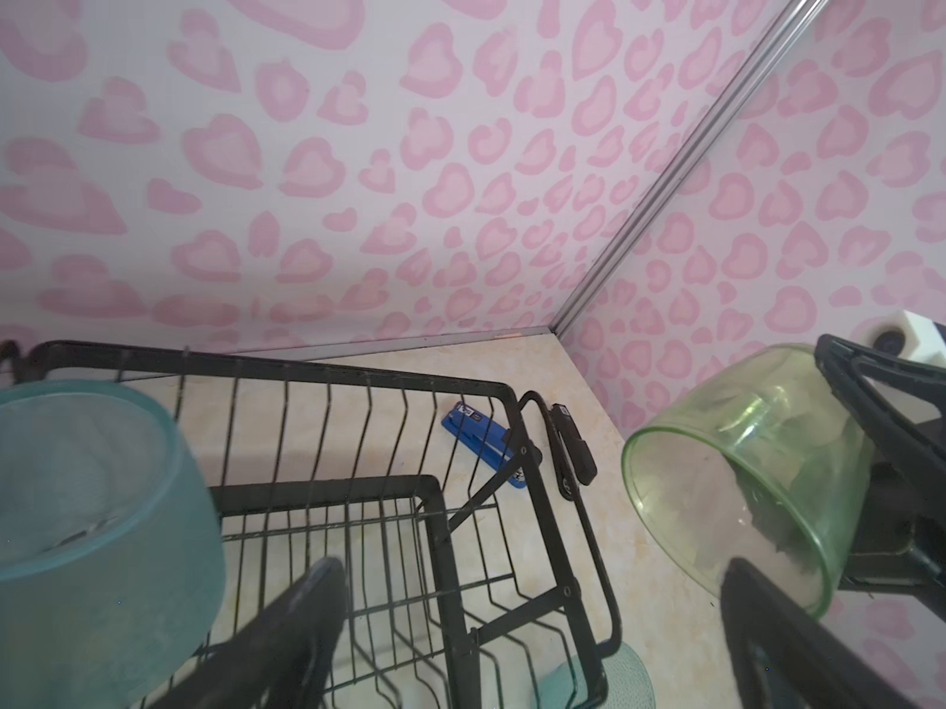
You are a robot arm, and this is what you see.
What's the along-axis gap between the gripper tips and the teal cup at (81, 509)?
20mm
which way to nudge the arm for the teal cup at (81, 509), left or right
left
